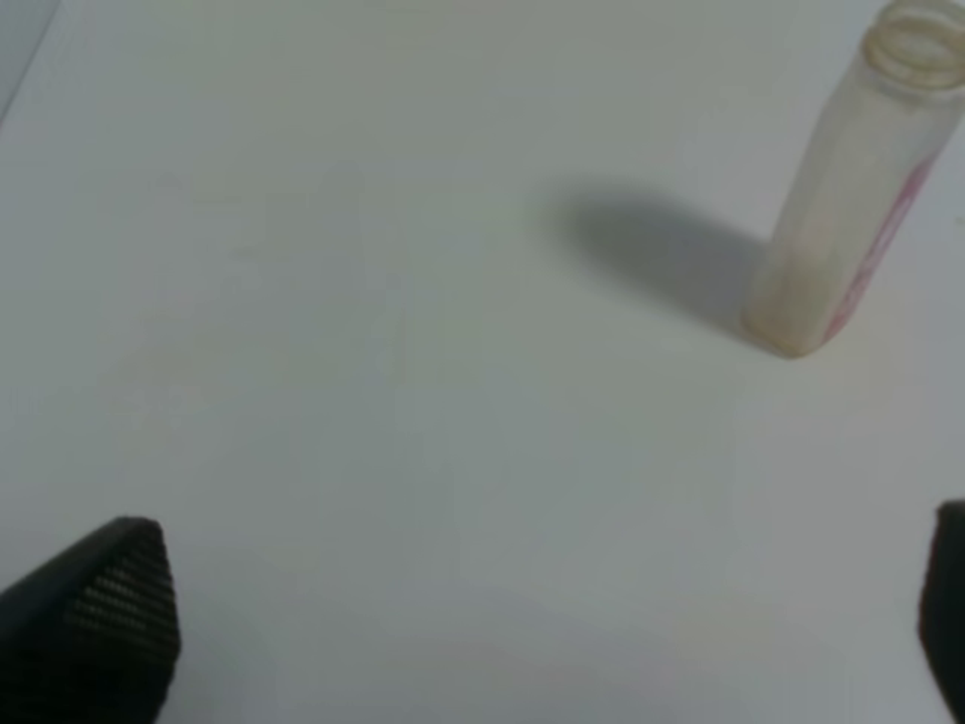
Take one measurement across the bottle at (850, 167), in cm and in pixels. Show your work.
True size ~ 4.7 cm
Endpoints: (810, 145), (912, 201)
Size in the image = sqrt((912 - 810)**2 + (201 - 145)**2) = 116 px
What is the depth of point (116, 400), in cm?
40.8
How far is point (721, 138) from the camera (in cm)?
52.2
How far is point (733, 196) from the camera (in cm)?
49.4
